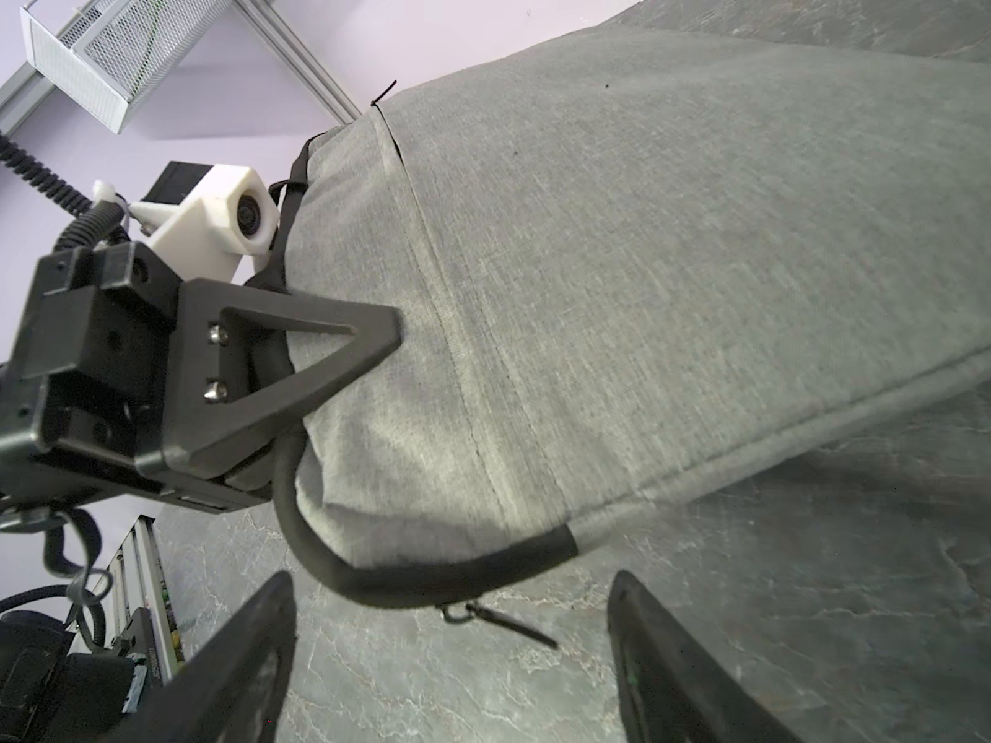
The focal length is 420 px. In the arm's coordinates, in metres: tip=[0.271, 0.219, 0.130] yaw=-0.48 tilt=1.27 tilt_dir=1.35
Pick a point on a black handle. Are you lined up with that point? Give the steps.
Black handle: at (429, 579)
Spot straight below the gripper: (448, 602)
Offset right in the picture ≈ -0.005 m
Offset up in the picture ≈ 0.004 m
Picture right, in the arm's axes = (cos(yaw), sin(yaw)) = (cos(-0.48), sin(-0.48)) = (0.887, -0.462)
Picture up, in the arm's axes = (-sin(yaw), cos(yaw)) = (0.462, 0.887)
Move = offset right × picture right + offset up × picture up = -0.005 × (0.887, -0.462) + 0.004 × (0.462, 0.887) = (-0.003, 0.006) m
Target = tip + move = (0.271, 0.219) + (-0.003, 0.006) = (0.268, 0.225) m
Distance to move = √((-0.003)² + 0.006²) = 0.007 m
Lined up (within 0.02 m)? 0.007 < 0.02, so yes
